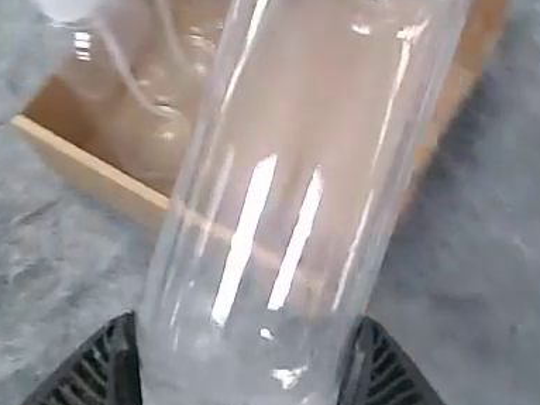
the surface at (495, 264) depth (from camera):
283 millimetres
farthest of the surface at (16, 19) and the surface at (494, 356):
The surface at (16, 19)
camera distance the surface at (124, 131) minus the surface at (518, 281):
49 millimetres
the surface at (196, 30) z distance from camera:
340 millimetres
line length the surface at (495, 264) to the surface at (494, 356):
41 millimetres
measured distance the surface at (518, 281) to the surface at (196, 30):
203 millimetres
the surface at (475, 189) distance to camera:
298 millimetres
